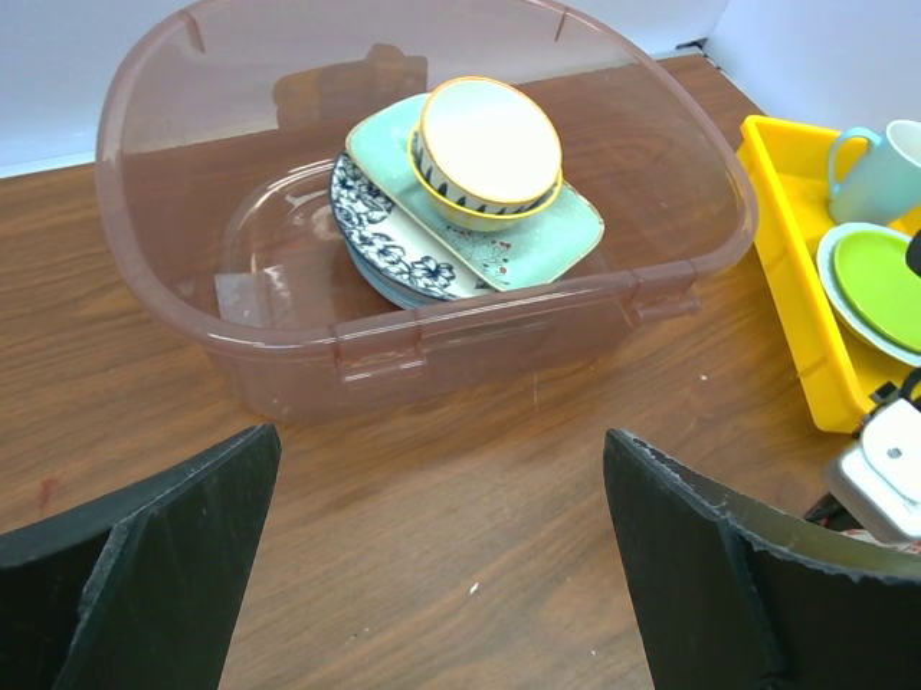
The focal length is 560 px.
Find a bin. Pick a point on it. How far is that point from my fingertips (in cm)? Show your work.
Where the fingertips would meet: at (438, 442), depth ≈ 14.8 cm
Bin: at (475, 338), depth ≈ 32.4 cm
Ahead = object depth - fingertip depth = 32.4 - 14.8 = 17.6 cm
Right of the fingertips ≈ 1.2 cm
Down from the fingertips ≈ -3.1 cm
Total distance = sqrt(ahead^2 + right^2 + down^2) = sqrt(17.6^2 + 1.2^2 + (-3.1)^2) = 17.9 cm
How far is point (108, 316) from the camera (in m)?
0.43
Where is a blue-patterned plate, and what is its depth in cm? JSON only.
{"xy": [377, 237], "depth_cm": 45.2}
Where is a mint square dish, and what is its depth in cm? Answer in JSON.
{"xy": [561, 237], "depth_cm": 46.8}
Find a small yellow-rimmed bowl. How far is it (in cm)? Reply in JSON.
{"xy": [490, 144], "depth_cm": 41.2}
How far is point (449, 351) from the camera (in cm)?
33.4
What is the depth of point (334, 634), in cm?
34.6
